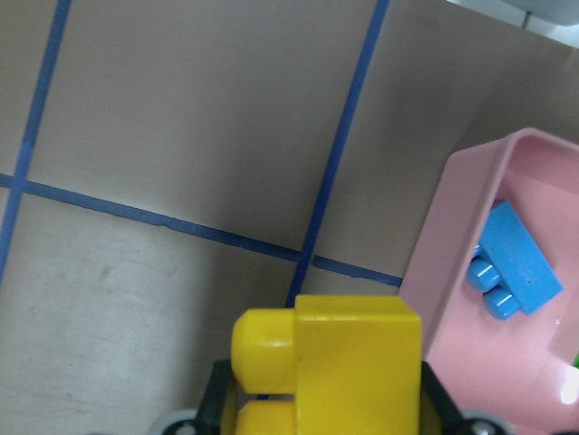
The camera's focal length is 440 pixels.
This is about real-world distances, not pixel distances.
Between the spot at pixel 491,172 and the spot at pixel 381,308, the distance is 0.189 m.
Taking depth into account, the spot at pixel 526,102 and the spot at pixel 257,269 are 0.275 m apart.
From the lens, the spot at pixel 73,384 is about 0.376 m away.
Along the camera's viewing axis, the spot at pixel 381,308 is 0.144 m out.
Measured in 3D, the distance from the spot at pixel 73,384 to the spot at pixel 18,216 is 0.148 m.
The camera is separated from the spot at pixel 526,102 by 0.386 m.
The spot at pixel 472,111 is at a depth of 0.382 m.
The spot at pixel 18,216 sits 0.357 m from the camera.
